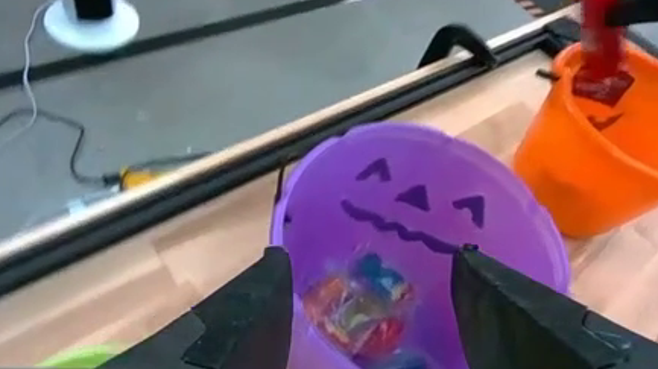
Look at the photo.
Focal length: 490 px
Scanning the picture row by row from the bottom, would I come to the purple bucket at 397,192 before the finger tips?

No.

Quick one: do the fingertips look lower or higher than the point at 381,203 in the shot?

In the shot, the fingertips appear lower than the point at 381,203.

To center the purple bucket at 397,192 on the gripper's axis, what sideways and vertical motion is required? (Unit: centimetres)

It's 4.0 centimetres right and 7.8 centimetres down in the gripper's frame.

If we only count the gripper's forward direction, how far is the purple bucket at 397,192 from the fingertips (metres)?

That'd be 0.250 metres.

